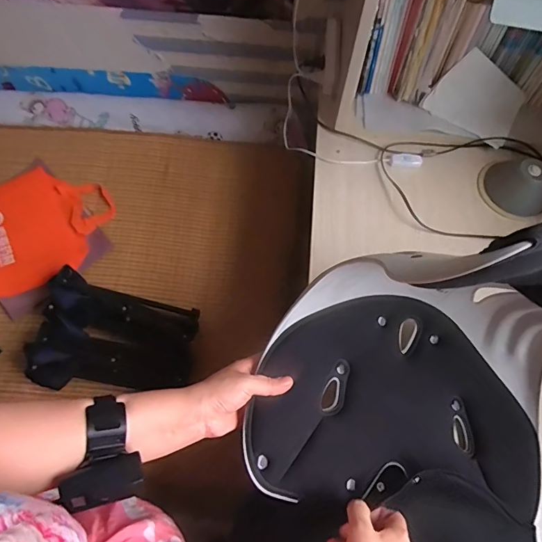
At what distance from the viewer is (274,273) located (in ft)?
3.396

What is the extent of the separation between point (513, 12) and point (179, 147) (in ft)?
2.940

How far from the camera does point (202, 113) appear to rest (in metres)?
1.118

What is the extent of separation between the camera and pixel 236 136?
111.8 cm

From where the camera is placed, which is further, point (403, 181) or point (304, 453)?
point (403, 181)

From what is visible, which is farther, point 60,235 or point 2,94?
point 2,94

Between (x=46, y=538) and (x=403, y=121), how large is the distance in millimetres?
817

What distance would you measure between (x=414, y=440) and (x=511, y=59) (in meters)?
0.705

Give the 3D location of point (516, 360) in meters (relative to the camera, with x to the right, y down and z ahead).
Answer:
(0.357, 0.130, 0.589)

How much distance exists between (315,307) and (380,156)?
0.391 metres

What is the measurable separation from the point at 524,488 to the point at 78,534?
0.555 meters

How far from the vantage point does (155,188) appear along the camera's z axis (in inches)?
43.06

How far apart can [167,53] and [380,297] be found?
2.756ft

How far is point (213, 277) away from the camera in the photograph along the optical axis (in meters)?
1.024

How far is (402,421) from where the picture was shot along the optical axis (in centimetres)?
55.5

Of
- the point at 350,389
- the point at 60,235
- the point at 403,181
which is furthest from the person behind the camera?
the point at 60,235

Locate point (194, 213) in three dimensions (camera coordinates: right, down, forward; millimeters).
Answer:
(-207, -154, 1086)

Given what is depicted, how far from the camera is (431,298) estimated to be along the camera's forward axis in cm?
58.5

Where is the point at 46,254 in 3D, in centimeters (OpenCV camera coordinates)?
(-53.6, -4.0, 95.9)

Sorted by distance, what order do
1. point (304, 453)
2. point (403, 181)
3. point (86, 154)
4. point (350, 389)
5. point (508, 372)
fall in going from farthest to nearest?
point (86, 154) > point (403, 181) > point (508, 372) > point (350, 389) > point (304, 453)

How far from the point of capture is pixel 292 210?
106.2 cm

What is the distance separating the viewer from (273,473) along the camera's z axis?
0.455 m

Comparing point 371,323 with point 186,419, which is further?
point 371,323
